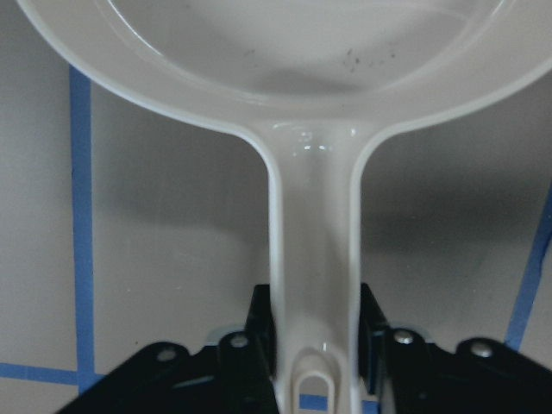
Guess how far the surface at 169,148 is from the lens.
Approximately 197mm.
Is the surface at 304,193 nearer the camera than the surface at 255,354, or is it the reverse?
Pretty sure it's the surface at 255,354.
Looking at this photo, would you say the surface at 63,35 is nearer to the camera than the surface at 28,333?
Yes
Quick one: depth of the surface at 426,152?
Estimated at 197mm.
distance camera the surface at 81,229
It's roughly 208mm from the lens.
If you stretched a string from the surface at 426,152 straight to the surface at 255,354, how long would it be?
roughly 138mm
